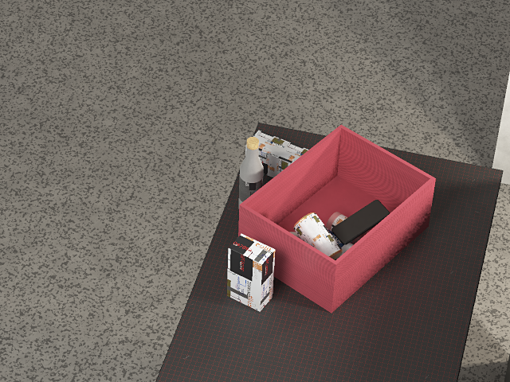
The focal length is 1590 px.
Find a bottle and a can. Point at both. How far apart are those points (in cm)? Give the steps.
Bottle: pixel (250, 171), depth ≈ 398.0 cm
Can: pixel (317, 235), depth ≈ 385.3 cm
Gap in the image plane ≈ 22.7 cm
Depth gap = 398.0 − 385.3 = 12.7 cm
Total distance = √(gap in the image plane² + depth gap²) = √(22.7² + 12.7²) = 26.0 cm
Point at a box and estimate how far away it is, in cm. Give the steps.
Location: (250, 272)
Edges: (228, 271), (273, 273)
Span in the image = √((273 − 228)² + (273 − 271)²) = 45 px
Physical span ≈ 10.9 cm
Depth = focal length × physical span / span in the image = 1590 × 10.9 / 45 = 385.1 cm
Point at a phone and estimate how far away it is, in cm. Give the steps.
Location: (360, 222)
Edges: (337, 237), (384, 206)
Span in the image = √((384 − 337)² + (237 − 206)²) = 56 px
Physical span ≈ 14.2 cm
Depth = focal length × physical span / span in the image = 1590 × 14.2 / 56 = 403.2 cm
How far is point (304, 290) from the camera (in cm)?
387.2
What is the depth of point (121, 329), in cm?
479.5
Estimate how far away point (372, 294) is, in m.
3.90
